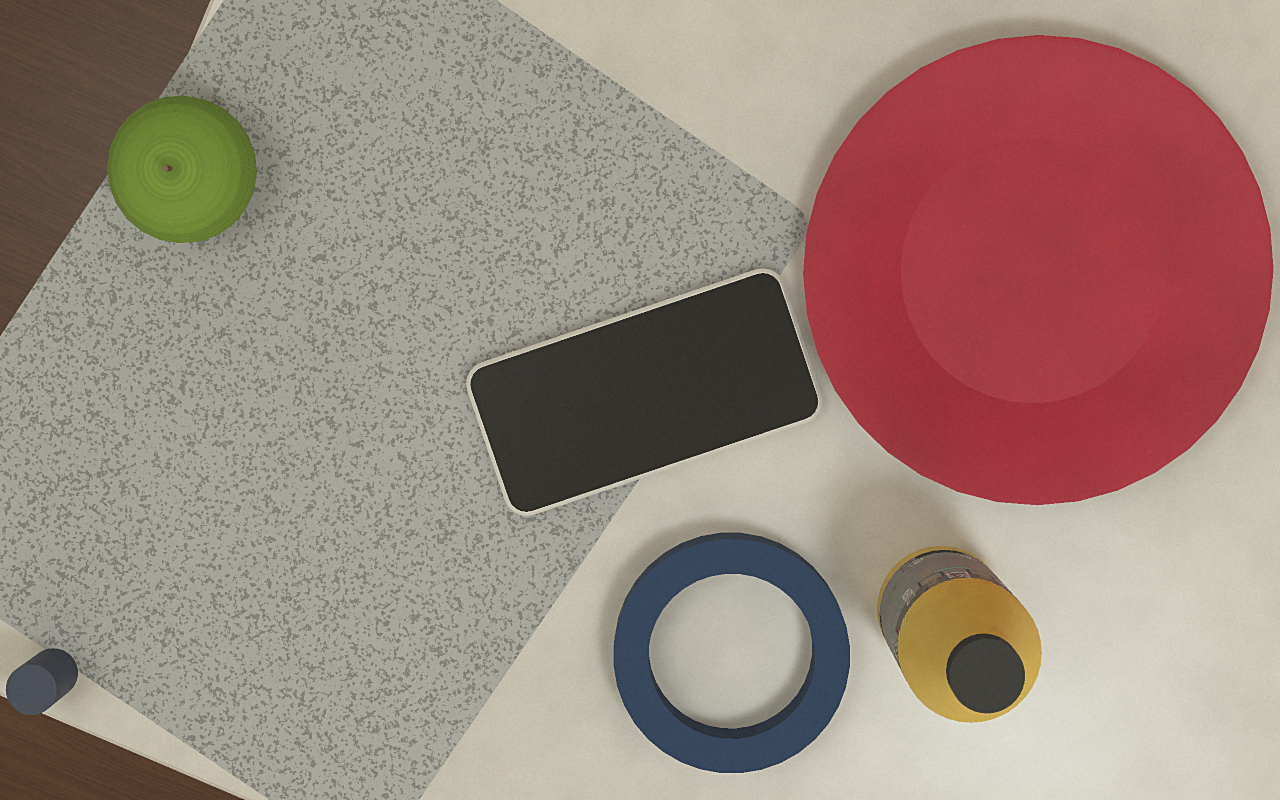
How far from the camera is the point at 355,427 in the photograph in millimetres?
1205

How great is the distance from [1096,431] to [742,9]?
0.825 ft

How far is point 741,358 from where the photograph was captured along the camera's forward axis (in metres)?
1.193

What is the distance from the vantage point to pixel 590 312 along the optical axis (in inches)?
47.27

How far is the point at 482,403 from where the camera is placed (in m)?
1.196

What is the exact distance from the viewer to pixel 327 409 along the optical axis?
1.205m

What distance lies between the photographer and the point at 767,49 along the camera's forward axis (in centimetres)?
119.1

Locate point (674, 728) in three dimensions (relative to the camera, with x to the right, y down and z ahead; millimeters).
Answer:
(16, 150, 1191)

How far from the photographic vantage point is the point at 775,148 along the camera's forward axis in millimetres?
1195

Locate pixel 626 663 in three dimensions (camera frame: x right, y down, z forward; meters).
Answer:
(-0.006, 0.120, 1.189)

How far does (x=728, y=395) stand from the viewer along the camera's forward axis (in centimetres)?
119.5

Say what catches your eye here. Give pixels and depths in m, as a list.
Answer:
- cylinder (41, 681): 1.172 m
- phone (644, 392): 1.195 m

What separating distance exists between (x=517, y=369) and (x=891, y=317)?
0.173 metres

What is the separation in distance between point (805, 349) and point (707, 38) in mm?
149

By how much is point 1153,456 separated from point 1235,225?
111 mm
